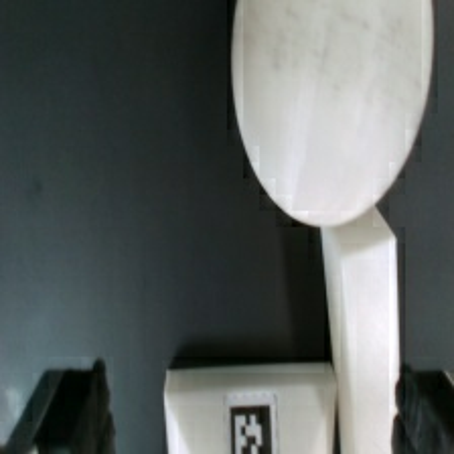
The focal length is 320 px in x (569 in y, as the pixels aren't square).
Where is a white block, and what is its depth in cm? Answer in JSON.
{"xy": [282, 408], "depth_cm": 16.0}
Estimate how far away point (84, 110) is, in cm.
13.7
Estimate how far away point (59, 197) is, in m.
0.15
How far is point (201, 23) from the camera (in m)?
0.13
